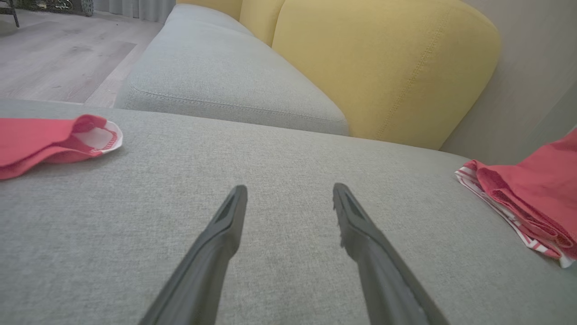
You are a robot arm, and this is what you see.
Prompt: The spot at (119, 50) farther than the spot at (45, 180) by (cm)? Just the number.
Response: 138.0

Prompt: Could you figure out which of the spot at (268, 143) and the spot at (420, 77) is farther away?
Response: spot at (420, 77)

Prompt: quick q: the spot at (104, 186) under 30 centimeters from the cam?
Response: yes

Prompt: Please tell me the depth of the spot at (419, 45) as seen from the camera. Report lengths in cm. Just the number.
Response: 49.7

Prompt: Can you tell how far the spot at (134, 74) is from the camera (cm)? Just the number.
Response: 44.2

